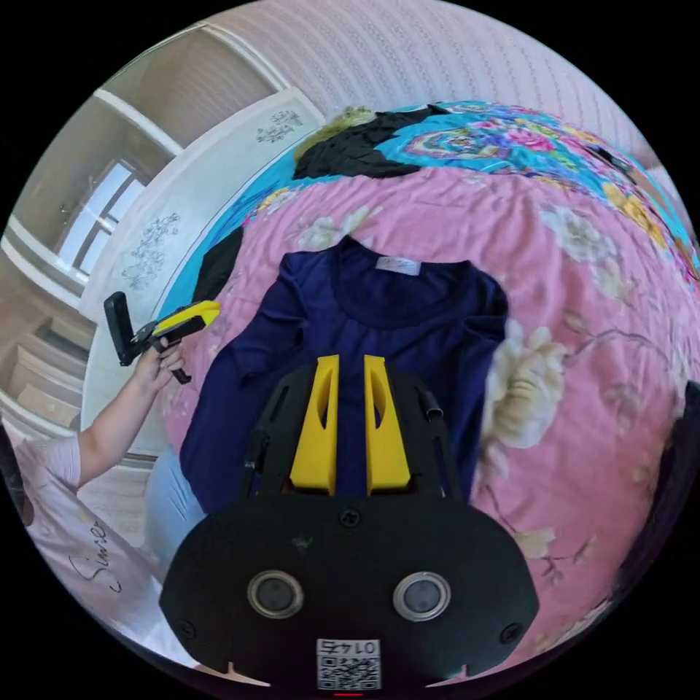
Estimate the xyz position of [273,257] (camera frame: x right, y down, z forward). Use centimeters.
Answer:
(-15.3, -19.9, 37.7)

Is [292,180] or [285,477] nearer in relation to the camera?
[285,477]

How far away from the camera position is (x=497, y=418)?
145 mm

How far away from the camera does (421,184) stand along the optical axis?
10.48 inches

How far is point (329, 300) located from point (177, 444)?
48.8 centimetres

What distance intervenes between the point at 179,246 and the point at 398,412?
3.977 ft

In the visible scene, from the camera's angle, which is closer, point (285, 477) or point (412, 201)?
point (285, 477)

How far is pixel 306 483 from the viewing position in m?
0.058

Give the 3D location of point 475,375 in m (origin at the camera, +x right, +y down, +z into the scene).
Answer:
(0.113, 0.018, 0.162)

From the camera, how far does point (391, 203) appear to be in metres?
0.275

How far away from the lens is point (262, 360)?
28.6cm

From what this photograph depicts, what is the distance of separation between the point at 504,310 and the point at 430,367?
9.2 centimetres

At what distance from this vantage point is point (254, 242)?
457 mm

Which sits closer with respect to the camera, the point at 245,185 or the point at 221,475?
the point at 221,475

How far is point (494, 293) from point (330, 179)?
0.537 metres

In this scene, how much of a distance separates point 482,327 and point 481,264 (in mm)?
82

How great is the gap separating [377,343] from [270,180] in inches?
41.46

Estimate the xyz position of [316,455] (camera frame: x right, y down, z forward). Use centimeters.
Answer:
(-1.1, 3.5, 6.6)

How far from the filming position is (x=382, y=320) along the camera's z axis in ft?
0.758

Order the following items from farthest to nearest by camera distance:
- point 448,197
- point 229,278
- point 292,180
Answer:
point 292,180 > point 229,278 > point 448,197

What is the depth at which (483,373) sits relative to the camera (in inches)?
6.26

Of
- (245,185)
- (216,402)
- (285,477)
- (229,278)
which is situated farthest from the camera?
(245,185)

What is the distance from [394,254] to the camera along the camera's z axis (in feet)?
0.806
